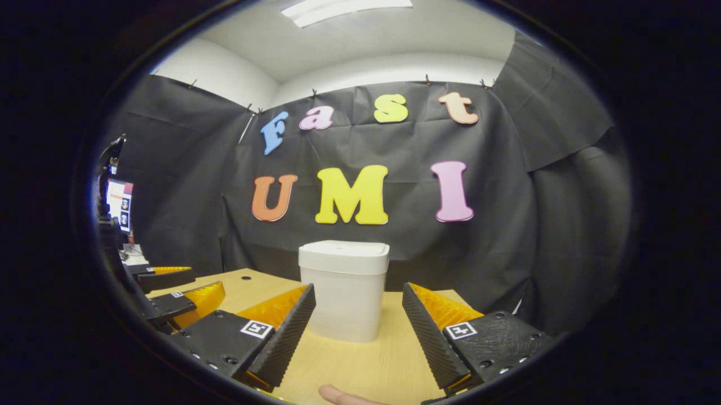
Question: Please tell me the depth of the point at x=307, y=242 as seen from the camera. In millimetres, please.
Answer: 848

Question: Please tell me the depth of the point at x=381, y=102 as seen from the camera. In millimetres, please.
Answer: 907

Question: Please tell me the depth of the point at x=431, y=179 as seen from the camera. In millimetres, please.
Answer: 743

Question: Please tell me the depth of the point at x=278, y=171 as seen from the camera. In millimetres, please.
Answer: 967

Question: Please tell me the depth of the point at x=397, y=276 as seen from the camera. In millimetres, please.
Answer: 734

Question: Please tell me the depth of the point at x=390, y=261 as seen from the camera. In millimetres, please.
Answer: 739

